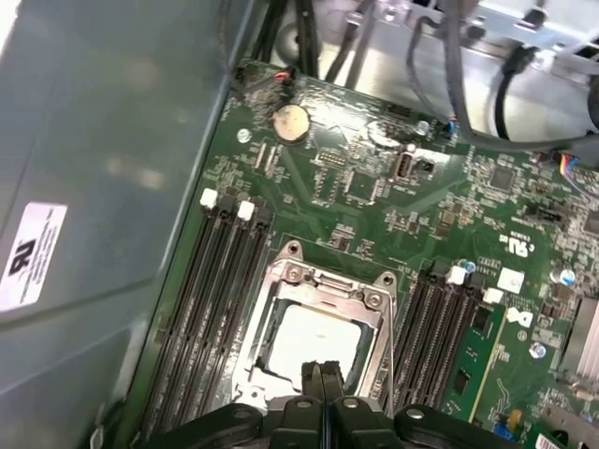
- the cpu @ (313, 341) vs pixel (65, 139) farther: The cpu @ (313, 341)
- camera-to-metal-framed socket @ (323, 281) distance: 0.202 m
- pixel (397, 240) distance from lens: 0.209 m
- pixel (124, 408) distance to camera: 0.208 m
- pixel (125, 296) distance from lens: 0.168 m
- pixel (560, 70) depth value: 0.222 m
